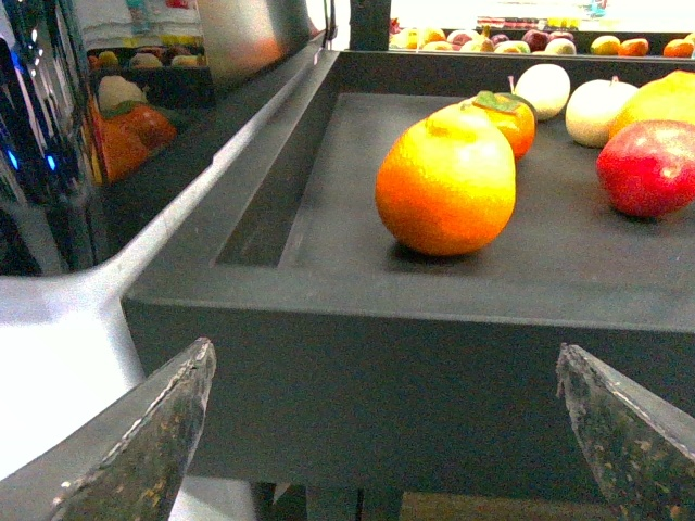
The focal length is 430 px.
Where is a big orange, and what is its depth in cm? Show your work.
Position in the image: (445, 185)
Opposite edges: (377, 210), (515, 158)
Span in the image = sqrt((515 - 377)^2 + (210 - 158)^2) = 147 px
Real span ≈ 9.1 cm
Depth = focal length * real span / span in the image = 430 * 9.1 / 147 = 26.6 cm
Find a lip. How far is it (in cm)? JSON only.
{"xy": [413, 297], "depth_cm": 16.2}
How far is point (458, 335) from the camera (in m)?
0.157
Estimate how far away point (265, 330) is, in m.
0.160
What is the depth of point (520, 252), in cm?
29.6
